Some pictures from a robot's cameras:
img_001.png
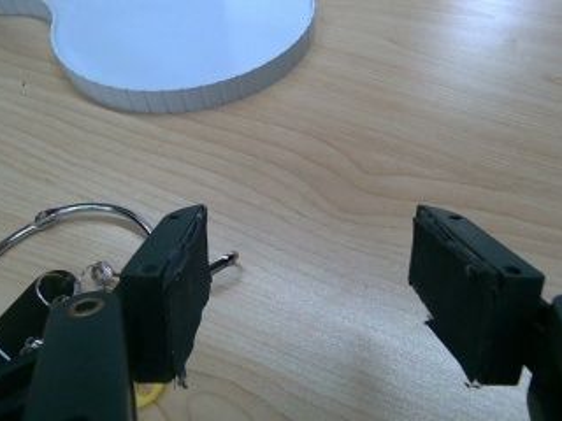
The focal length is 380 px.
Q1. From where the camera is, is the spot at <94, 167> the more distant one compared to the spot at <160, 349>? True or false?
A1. true

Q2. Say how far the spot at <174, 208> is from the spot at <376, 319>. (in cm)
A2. They're about 10.0 centimeters apart.

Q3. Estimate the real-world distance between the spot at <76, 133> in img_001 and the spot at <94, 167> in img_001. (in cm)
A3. Roughly 2.9 centimeters in a straight line.

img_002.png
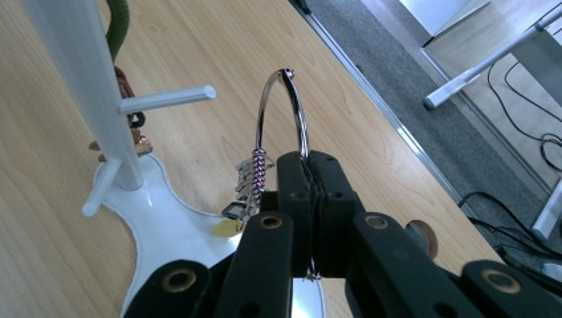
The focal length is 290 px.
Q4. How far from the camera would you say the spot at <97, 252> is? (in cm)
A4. The spot at <97, 252> sits about 23.4 centimeters away.

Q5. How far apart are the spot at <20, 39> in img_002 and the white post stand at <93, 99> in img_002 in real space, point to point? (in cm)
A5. Straight line: 24.7 centimeters.

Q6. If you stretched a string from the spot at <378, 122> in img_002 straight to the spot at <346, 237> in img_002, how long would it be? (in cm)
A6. The distance is about 33.7 centimeters.

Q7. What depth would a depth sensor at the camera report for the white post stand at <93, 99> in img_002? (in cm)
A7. It's 12.8 centimeters away.

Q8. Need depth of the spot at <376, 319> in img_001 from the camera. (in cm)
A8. The camera is 14.5 centimeters from the spot at <376, 319> in img_001.

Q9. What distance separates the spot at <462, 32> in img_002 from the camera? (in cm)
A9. Maybe 181.3 centimeters.

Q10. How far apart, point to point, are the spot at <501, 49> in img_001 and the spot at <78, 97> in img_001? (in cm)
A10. approx 25.5 centimeters

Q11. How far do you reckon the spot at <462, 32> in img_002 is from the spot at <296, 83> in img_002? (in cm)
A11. About 197.6 centimeters.

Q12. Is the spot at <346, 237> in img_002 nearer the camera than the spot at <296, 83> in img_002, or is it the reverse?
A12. Should be the spot at <346, 237> in img_002.

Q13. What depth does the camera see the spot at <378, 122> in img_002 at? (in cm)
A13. 38.9 centimeters or so.

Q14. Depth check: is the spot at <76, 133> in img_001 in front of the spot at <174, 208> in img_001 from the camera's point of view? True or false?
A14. false

